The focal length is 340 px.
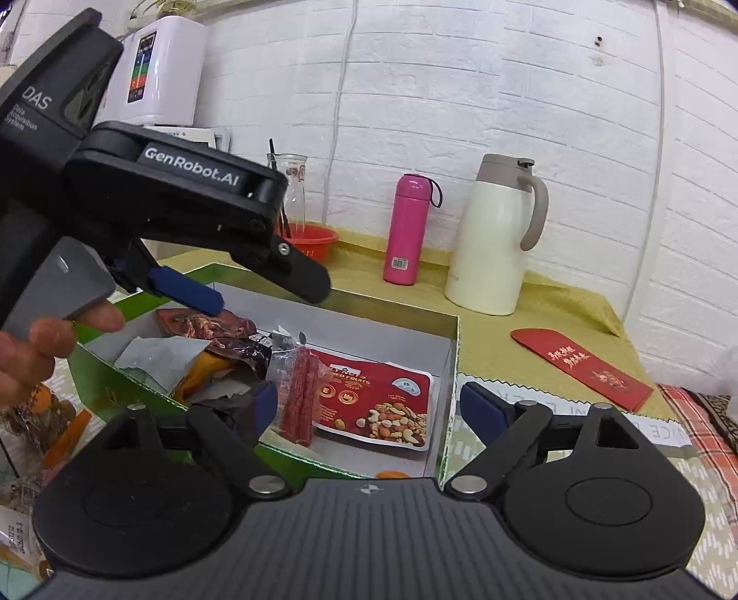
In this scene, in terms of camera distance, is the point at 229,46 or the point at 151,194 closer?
the point at 151,194

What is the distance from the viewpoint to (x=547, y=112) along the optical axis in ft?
1.671

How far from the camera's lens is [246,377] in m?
0.281

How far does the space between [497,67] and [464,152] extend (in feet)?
0.634

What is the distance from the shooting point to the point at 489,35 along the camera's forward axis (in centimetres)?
49.4

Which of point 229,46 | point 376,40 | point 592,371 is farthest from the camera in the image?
point 229,46

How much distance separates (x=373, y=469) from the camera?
0.705 ft

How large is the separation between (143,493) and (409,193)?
58.7 cm

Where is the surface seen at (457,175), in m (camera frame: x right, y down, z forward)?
(0.164, -0.236, 0.607)

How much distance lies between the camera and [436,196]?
610 mm

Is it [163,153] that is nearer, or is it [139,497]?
[139,497]

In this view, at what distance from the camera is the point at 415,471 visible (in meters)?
0.214

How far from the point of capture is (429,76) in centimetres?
56.3

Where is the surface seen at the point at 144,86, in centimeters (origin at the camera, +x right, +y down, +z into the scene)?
(-51.0, -48.5, 53.8)

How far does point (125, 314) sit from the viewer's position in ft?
0.815

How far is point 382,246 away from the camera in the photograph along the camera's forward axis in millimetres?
686

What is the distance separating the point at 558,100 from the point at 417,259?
1.375 ft

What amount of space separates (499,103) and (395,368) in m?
0.530

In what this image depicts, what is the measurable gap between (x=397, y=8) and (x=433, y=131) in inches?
12.04

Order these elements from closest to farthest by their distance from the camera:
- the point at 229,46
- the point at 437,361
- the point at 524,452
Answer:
1. the point at 524,452
2. the point at 437,361
3. the point at 229,46

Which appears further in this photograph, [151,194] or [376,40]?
[376,40]

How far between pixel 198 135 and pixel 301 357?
27.98 inches

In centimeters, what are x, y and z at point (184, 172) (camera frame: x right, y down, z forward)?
(-5.5, -3.8, 8.6)
